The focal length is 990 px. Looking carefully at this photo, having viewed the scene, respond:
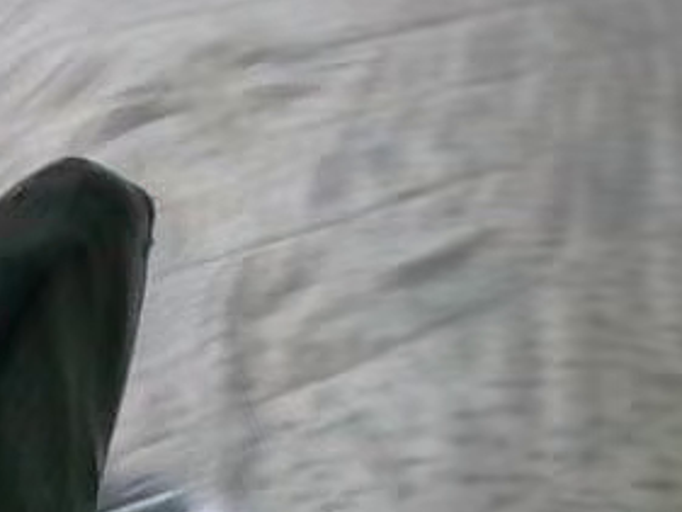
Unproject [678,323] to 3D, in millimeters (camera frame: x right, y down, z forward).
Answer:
(163, 33, 474)

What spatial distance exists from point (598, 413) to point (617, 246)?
0.125 metres

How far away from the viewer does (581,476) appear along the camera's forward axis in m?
0.399

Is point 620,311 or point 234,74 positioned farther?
point 234,74

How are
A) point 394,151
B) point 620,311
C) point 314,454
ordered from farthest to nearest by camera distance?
point 394,151
point 620,311
point 314,454

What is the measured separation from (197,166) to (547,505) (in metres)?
0.288

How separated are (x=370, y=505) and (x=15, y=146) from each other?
326 mm

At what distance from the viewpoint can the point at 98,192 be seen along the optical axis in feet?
0.294

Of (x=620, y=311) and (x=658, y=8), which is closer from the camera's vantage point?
(x=620, y=311)

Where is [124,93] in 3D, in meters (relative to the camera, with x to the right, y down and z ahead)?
(-0.139, -0.105, 0.640)

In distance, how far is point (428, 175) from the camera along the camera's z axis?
1.869ft

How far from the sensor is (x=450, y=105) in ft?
2.087

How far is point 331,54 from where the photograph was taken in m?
0.688

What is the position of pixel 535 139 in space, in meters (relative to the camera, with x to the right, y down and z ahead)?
(0.121, -0.072, 0.606)

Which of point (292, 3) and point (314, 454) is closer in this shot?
point (314, 454)

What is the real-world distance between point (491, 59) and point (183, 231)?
285 millimetres

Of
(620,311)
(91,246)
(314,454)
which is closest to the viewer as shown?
(91,246)

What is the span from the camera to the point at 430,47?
0.703 m

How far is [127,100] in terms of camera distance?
0.632 m

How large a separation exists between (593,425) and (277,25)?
418 millimetres

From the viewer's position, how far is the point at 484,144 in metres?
0.599

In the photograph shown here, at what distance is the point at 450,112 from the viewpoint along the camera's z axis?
63.0cm

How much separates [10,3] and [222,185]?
30.3 cm
